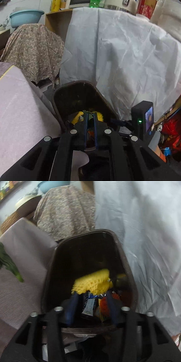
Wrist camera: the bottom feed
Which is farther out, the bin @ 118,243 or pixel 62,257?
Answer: For the bin @ 118,243 versus pixel 62,257, the deeper object is pixel 62,257.
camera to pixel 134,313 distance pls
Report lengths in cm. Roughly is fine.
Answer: Pixel 134,313 has a depth from the camera of 7cm.
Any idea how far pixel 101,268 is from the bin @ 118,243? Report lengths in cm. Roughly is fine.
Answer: A straight line from pixel 101,268 to the bin @ 118,243 would be 21cm long.
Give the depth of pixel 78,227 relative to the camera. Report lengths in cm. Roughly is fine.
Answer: The estimated depth of pixel 78,227 from the camera is 69cm.
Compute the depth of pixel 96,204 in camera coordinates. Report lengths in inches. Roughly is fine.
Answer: The camera is separated from pixel 96,204 by 16in.
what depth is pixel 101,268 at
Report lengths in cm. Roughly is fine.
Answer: From the viewpoint of this photo, pixel 101,268 is 40cm away.
